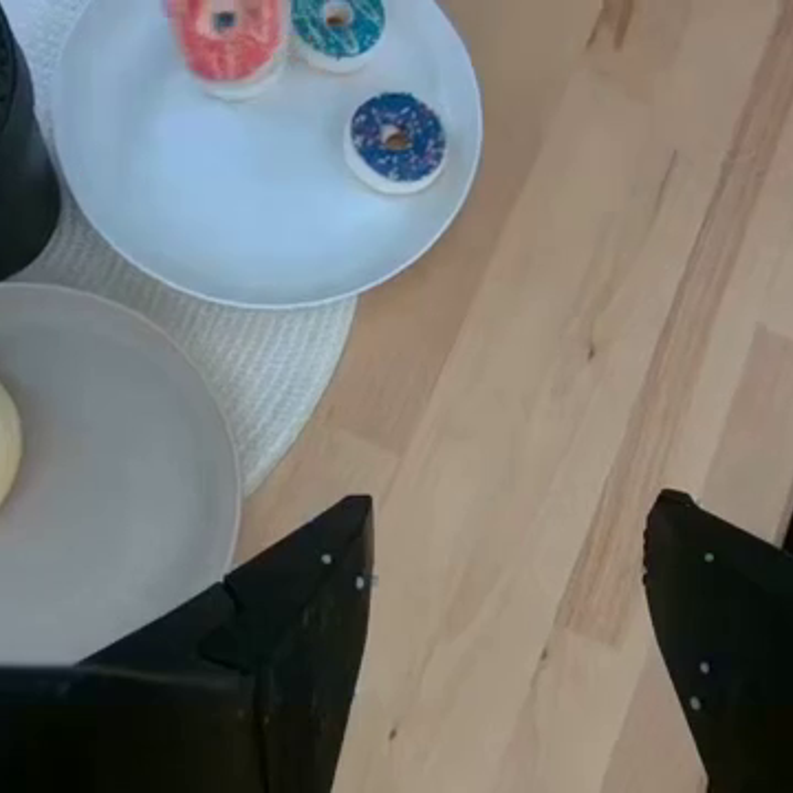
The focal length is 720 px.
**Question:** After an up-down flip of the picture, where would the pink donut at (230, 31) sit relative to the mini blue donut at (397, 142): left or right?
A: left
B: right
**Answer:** A

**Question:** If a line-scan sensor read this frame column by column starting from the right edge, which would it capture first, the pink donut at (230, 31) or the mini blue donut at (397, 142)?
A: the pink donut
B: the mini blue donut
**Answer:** B

